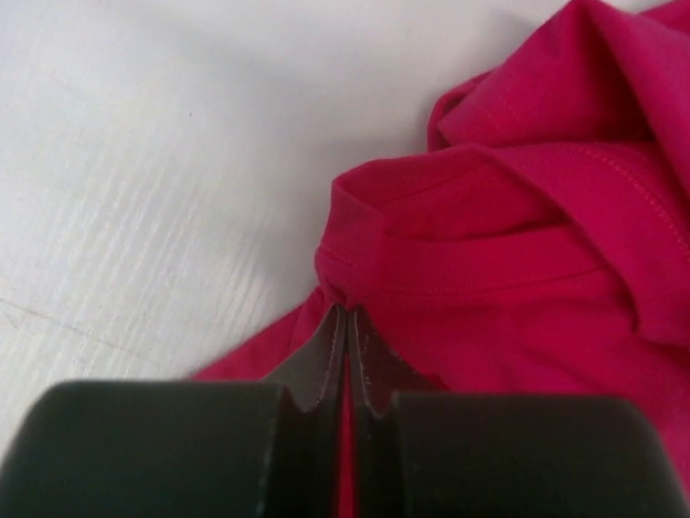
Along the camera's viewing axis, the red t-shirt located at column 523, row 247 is 158 millimeters out.
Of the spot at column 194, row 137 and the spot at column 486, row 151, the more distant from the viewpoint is the spot at column 194, row 137.
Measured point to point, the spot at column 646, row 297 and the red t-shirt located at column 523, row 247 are 46 millimeters apart.
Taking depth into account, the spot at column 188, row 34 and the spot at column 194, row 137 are 38 millimeters apart.
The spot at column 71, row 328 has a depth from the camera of 170 millimeters.
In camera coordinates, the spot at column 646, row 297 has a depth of 151 millimeters.
